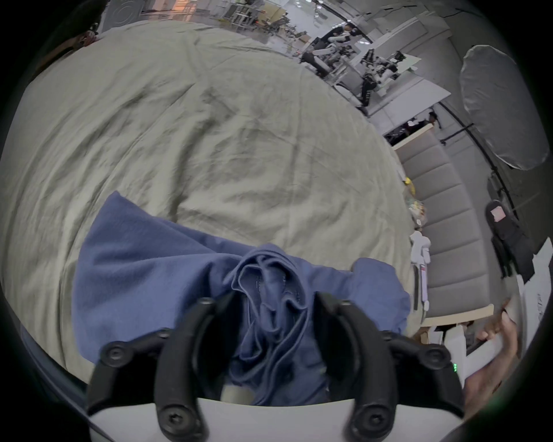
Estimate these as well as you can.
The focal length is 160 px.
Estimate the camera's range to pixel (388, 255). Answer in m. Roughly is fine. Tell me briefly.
Its depth is about 0.34 meters.
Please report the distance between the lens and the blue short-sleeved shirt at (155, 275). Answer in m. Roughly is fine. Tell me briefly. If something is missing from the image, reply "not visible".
0.08 meters from the camera.
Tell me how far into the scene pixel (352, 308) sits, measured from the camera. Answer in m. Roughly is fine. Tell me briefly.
About 0.06 meters.
